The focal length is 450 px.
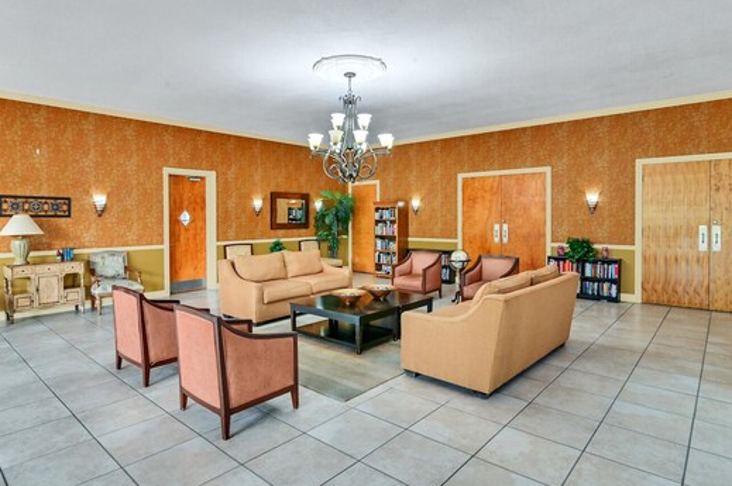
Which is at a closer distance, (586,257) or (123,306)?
(123,306)

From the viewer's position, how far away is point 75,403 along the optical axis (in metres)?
3.32

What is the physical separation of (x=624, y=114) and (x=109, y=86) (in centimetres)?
738

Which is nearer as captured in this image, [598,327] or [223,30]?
[223,30]

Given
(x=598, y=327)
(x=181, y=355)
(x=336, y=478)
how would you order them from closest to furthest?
(x=336, y=478) → (x=181, y=355) → (x=598, y=327)

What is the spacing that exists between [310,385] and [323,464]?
1.18 metres

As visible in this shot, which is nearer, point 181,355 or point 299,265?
point 181,355

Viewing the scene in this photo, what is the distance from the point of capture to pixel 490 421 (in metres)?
3.08

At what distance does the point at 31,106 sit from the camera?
603 cm

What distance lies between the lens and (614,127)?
713 centimetres

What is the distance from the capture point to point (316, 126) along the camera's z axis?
777 cm

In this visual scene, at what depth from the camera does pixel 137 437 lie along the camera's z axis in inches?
111

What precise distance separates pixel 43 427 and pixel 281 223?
22.4ft

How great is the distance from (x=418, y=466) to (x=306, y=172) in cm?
813

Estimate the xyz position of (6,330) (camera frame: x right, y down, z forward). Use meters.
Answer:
(-4.45, 1.08, 5.36)

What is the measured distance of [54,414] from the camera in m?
3.13

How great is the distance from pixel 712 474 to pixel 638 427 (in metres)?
0.53

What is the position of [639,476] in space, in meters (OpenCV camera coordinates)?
(1.47, 1.26, 2.47)

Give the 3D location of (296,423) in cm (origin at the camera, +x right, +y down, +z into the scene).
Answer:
(-48, 123, 304)

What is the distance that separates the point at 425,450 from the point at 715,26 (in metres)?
4.35

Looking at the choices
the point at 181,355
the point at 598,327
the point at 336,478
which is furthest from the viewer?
the point at 598,327

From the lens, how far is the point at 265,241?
9217 millimetres

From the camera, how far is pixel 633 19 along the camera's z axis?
3.83m
